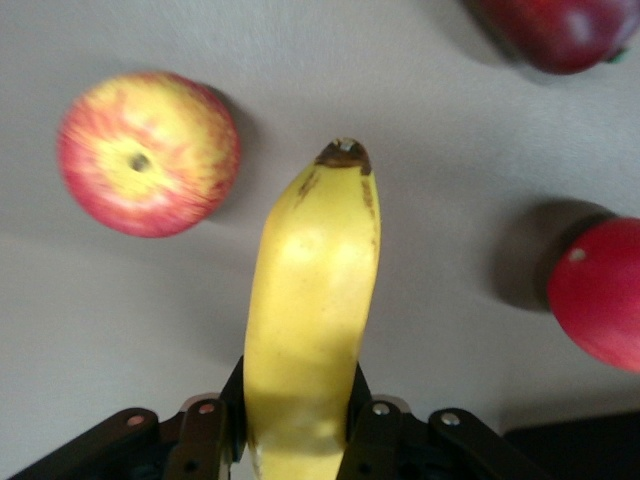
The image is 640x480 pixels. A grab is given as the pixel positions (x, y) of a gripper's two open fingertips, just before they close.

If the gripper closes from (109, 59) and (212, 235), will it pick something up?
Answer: Yes

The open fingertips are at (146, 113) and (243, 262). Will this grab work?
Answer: No

